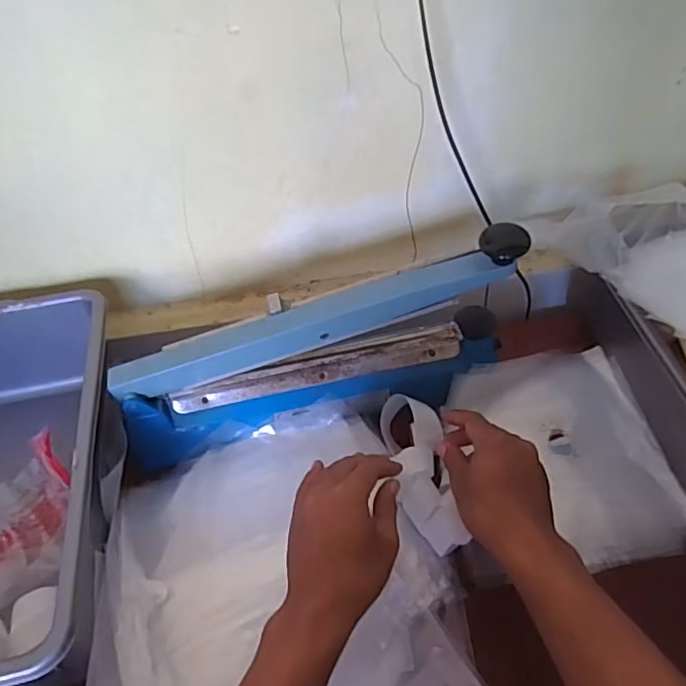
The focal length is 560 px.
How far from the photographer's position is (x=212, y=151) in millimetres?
581

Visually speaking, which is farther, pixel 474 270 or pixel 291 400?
pixel 291 400

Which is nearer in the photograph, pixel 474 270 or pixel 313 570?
pixel 313 570

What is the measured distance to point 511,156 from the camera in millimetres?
654

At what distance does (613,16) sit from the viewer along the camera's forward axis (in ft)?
1.849

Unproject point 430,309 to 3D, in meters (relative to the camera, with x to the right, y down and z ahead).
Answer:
(0.086, -0.033, 0.557)

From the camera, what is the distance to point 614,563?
517mm

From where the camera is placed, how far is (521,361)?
64.5cm

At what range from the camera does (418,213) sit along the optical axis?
0.674 metres

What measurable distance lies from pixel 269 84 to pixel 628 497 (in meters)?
0.532

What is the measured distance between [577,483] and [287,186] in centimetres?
43.5

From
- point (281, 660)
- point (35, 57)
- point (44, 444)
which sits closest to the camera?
point (281, 660)

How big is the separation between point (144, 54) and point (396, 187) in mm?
287

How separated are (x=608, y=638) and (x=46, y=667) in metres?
0.365

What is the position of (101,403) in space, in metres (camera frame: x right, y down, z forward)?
(-0.226, 0.056, 0.527)

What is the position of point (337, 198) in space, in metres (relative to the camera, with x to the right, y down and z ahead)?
(-0.006, -0.163, 0.638)

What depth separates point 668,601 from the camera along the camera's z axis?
1.609 feet

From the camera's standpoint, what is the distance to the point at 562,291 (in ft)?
2.450

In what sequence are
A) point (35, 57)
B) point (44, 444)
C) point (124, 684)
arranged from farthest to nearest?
1. point (44, 444)
2. point (35, 57)
3. point (124, 684)

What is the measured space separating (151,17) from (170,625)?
52.7cm

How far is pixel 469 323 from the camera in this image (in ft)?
1.953

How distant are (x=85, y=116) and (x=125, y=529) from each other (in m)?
0.403

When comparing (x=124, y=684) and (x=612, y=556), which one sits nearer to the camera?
(x=124, y=684)
